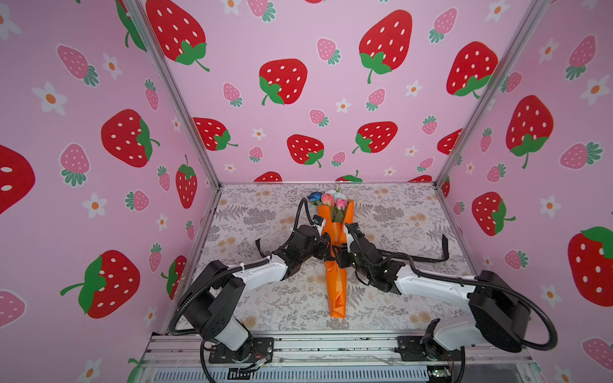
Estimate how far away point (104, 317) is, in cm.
61.0
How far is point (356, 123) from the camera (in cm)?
102.7
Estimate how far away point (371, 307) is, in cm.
84.2
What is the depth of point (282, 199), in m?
1.175
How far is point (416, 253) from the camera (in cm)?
98.2
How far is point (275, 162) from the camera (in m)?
1.185
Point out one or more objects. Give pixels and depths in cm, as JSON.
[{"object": "blue fake rose", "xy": [316, 195], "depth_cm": 111.9}]
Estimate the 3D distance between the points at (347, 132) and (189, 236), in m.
0.843
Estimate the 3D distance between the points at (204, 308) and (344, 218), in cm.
67.1
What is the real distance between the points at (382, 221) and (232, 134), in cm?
79.6
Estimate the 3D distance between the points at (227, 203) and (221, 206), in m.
0.032
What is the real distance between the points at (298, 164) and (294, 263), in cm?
64.3
